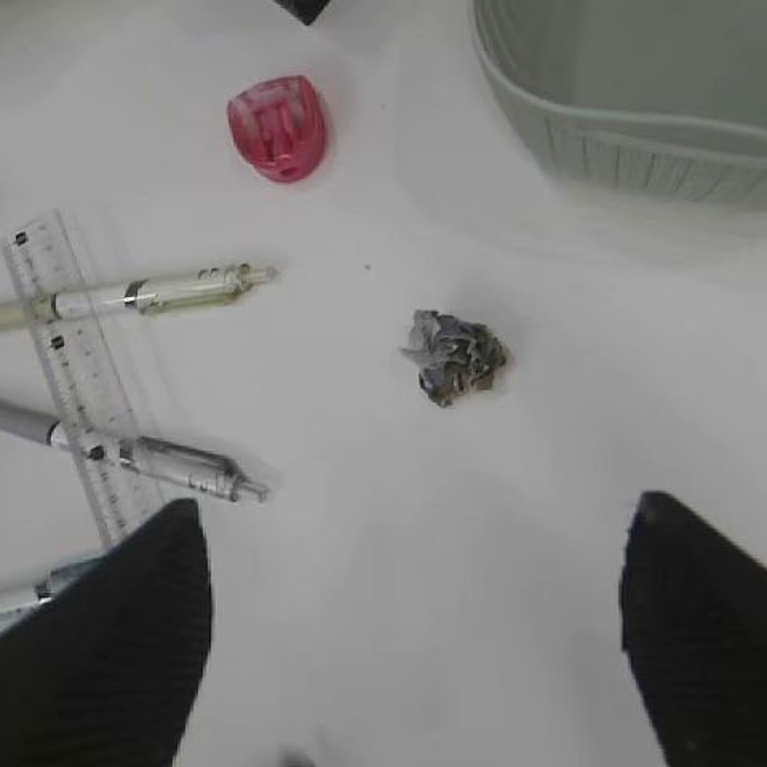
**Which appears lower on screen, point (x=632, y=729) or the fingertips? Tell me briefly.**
Point (x=632, y=729) is lower in the picture.

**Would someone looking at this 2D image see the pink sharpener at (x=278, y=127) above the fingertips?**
Yes.

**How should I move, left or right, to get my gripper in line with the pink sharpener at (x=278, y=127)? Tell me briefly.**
Left, no doubt.

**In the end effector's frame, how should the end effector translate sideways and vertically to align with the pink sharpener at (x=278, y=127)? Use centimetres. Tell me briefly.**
Go 5.0cm to the left and 2.4cm up.

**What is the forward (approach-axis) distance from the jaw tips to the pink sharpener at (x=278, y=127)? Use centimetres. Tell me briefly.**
Looks like 23.4cm.

